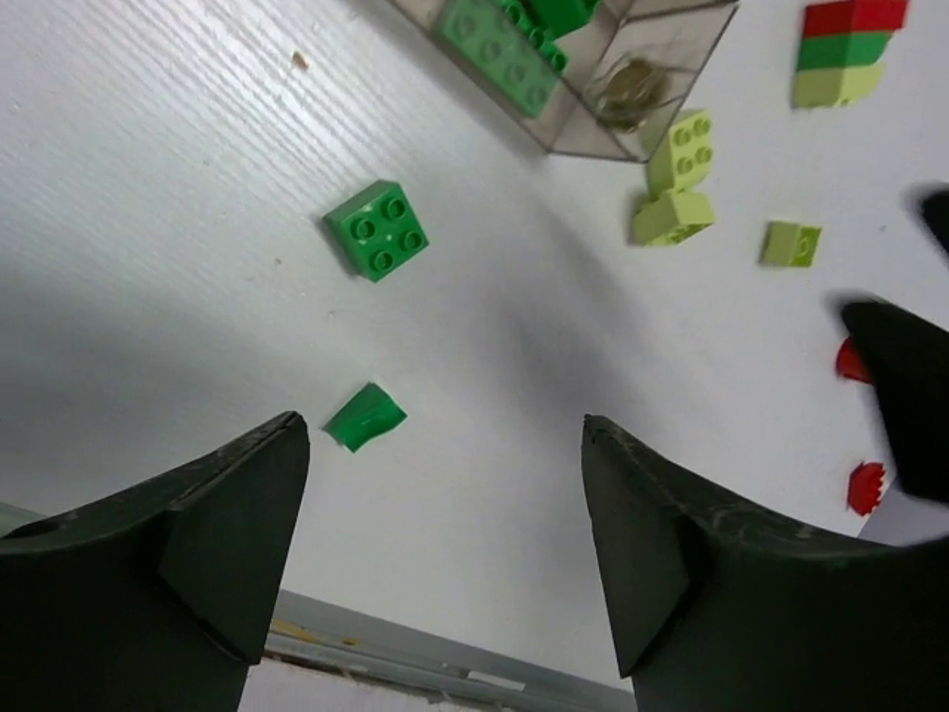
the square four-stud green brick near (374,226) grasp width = 3.4 centimetres
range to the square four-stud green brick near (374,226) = 24.3 centimetres
